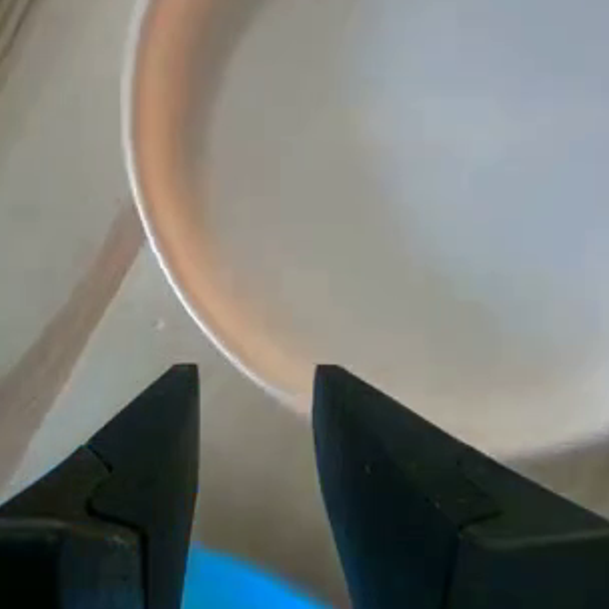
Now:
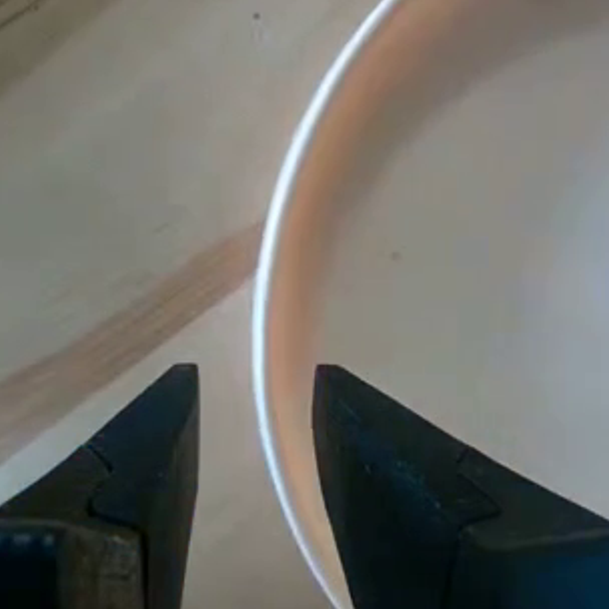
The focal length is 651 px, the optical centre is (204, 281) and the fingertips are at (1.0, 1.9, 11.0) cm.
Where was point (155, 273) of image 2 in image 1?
[94, 242]
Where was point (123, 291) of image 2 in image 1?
[76, 268]
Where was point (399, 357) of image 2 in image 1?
[286, 252]
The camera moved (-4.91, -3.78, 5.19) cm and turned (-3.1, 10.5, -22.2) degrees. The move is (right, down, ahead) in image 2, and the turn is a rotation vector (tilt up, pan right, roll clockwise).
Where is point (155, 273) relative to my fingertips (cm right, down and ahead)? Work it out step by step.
In image 1: (94, 242)
Lens distortion: small
Corrected for the turn = (94, 242) rotated by (3.1, -10.5, 22.2) degrees = (-1, 140)
Parallax in x = -1 - 155 = -156 px
Pixels from centre = -1 - 204 = -205 px
Depth = (focal length · move right - pixels from centre · move ahead) / parallax = (651 · (-4.91) - (-205) · 5.19) / (-156) = (-3196.41 - (-1063.95)) / (-156) = -2132.46 / (-156) = 13.7 cm
Right of the camera = (x - centre x) · depth / focal length = (155 - 204) · 13.7 / 651 = -1.0 cm
Down from the camera = (y - centre y) · depth / focal length = (273 - 281) · 13.7 / 651 = -0.2 cm
From the fingertips = (right, down, depth) - fingertips = (-1.0, -0.2, 13.7) - (1.0, 1.9, 11.0) = (-2.0, -2.1, 2.7) cm
Between the fingers? no
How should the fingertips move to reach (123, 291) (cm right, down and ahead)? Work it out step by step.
In image 1: (76, 268)
Lens distortion: small
Corrected for the turn = (76, 268) rotated by (3.1, -10.5, 22.2) degrees = (-29, 158)
Parallax in x = -29 - 123 = -152 px
Pixels from centre = -29 - 204 = -233 px
Depth = (focal length · move right - pixels from centre · move ahead) / parallax = (651 · (-4.91) - (-233) · 5.19) / (-152) = (-3196.41 - (-1209.27)) / (-152) = -1987.14 / (-152) = 13.1 cm
Right of the camera = (x - centre x) · depth / focal length = (123 - 204) · 13.1 / 651 = -1.6 cm
Down from the camera = (y - centre y) · depth / focal length = (291 - 281) · 13.1 / 651 = 0.2 cm
From the fingertips = (right, down, depth) - fingertips = (-1.6, 0.2, 13.1) - (1.0, 1.9, 11.0) = (-2.6, -1.7, 2.1) cm
Between the fingers? no
